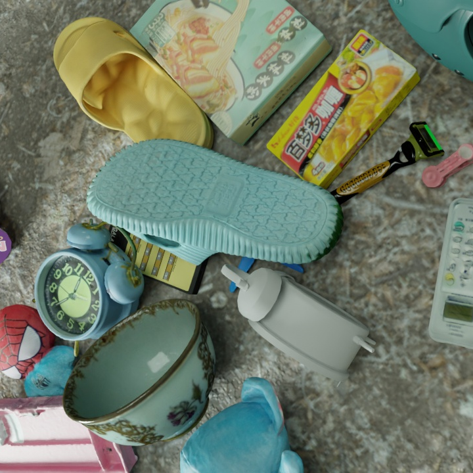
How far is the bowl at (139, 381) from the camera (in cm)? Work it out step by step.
Edge pixels: (68, 378), (214, 378)
Physical size ≈ 14.9 cm
Size in the image = 214 − 68 = 146 px
Focal length ≈ 600 px
Distance from the camera = focal length × physical size ÷ size in the image = 600 × 14.9 ÷ 146 = 61.2 cm
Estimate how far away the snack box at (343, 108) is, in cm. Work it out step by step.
Edge pixels: (392, 50), (290, 169)
Physical size ≈ 15.9 cm
Size in the image = √((392 − 290)² + (169 − 50)²) = 157 px
Distance from the camera = focal length × physical size ÷ size in the image = 600 × 15.9 ÷ 157 = 60.8 cm
